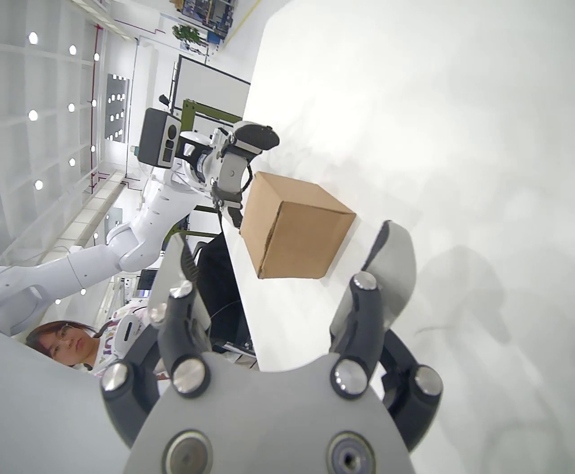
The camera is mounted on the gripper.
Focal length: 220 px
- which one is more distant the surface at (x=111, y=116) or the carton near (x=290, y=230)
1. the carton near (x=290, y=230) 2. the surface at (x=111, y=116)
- 2
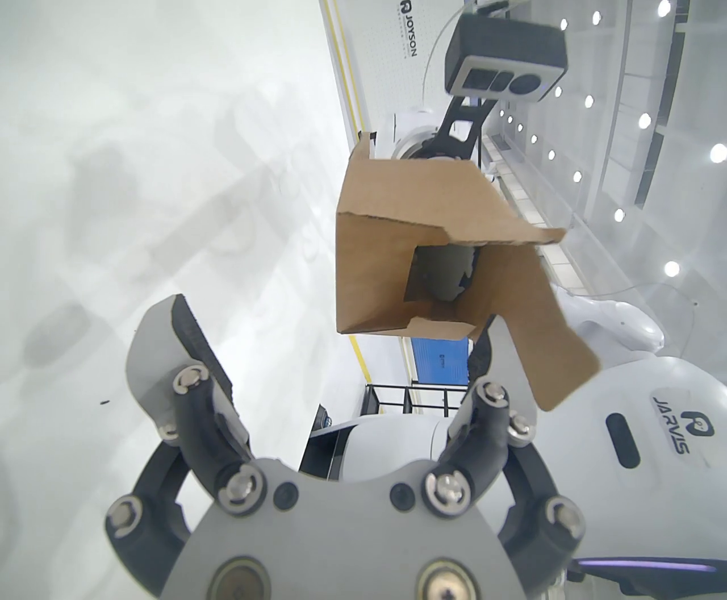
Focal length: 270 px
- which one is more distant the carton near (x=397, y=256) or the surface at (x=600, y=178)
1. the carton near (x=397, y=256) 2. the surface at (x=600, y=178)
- 2
